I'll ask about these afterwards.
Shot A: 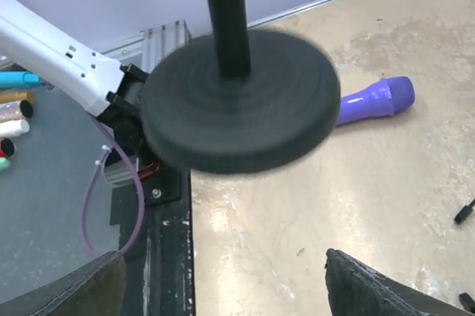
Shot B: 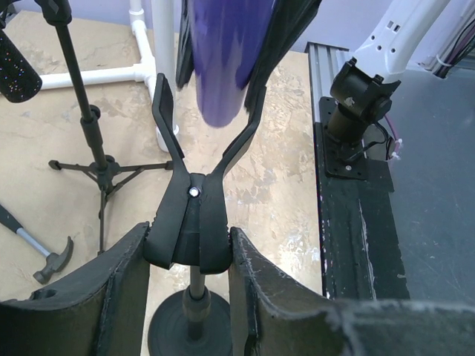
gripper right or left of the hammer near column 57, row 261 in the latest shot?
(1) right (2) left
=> (1) right
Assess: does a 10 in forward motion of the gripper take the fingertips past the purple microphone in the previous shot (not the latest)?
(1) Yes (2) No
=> (2) No
